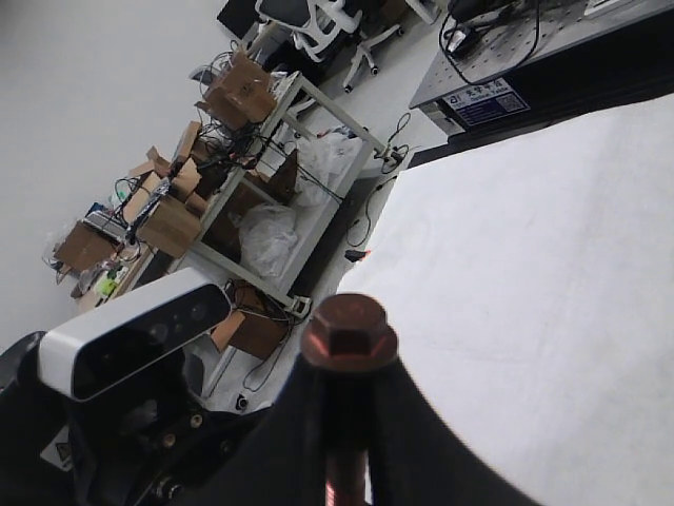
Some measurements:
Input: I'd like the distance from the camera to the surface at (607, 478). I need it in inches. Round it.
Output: 13 inches
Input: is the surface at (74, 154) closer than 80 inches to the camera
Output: no
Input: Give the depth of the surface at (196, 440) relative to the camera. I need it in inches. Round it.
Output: 7 inches
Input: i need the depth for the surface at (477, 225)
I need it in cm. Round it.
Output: 58 centimetres
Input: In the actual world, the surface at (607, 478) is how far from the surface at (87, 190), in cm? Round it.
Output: 336 centimetres
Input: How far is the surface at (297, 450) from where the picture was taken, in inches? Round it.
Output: 3 inches
